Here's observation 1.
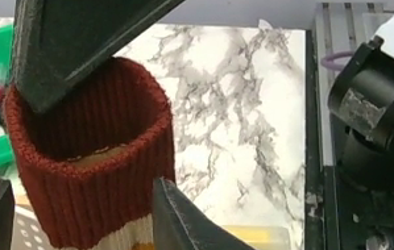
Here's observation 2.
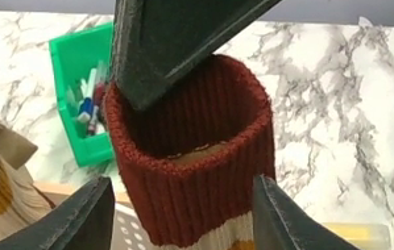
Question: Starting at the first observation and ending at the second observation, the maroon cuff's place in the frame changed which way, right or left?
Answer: Right

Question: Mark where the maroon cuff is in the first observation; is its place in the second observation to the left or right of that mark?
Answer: Right

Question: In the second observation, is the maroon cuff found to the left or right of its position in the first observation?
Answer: Right

